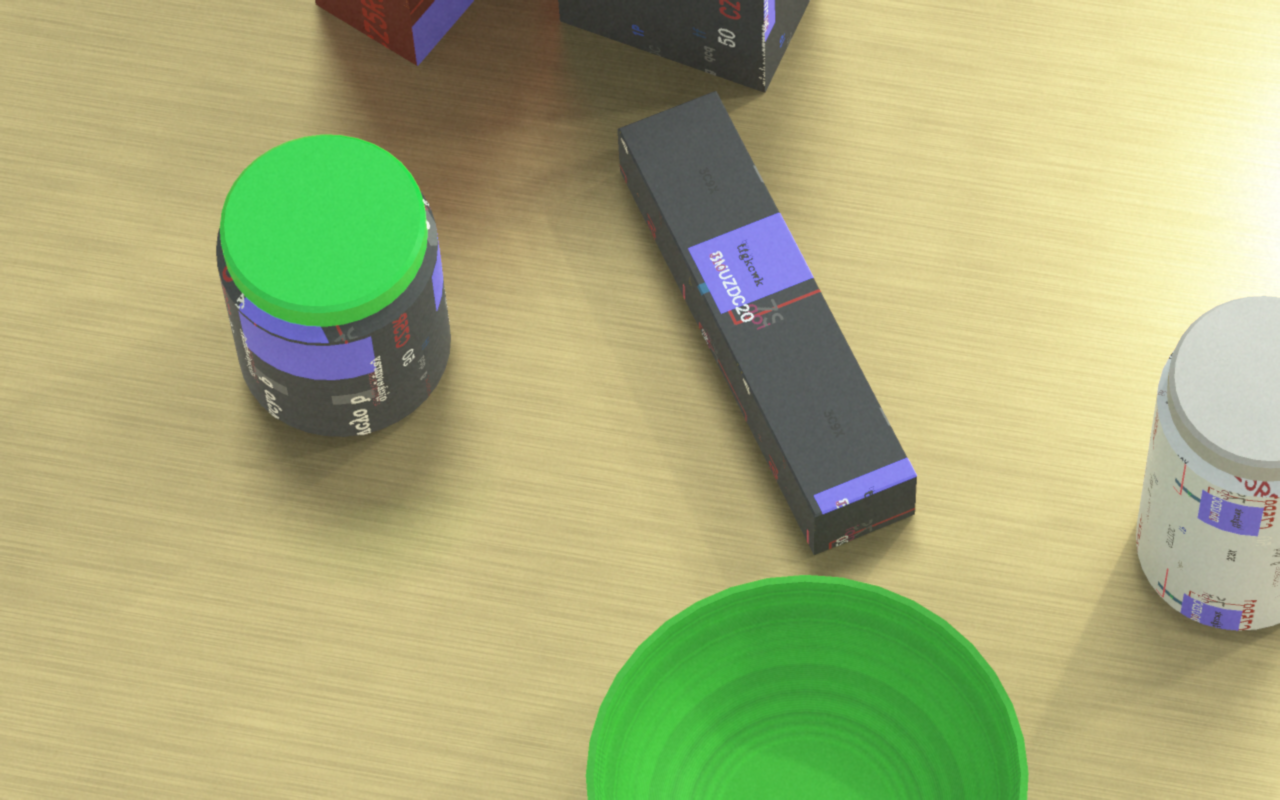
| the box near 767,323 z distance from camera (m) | 1.85 |
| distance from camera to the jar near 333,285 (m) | 1.79 |
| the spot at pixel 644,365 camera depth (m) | 1.89 |
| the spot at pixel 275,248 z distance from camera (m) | 1.80 |
